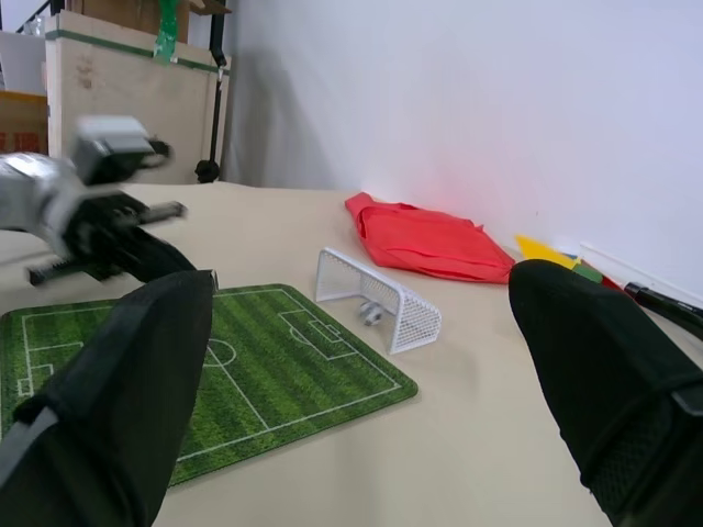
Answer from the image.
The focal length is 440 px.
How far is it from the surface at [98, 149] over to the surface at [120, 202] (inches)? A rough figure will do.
Somewhere around 2 in.
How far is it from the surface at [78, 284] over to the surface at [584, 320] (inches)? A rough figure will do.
Somewhere around 16 in.
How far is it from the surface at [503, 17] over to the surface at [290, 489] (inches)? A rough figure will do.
Somewhere around 34 in.
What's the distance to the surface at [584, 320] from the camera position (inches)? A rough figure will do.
3 in.
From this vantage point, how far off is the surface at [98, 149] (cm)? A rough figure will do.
The surface at [98, 149] sits about 29 cm away.
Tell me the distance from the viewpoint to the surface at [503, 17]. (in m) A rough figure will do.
Depth: 0.78 m.
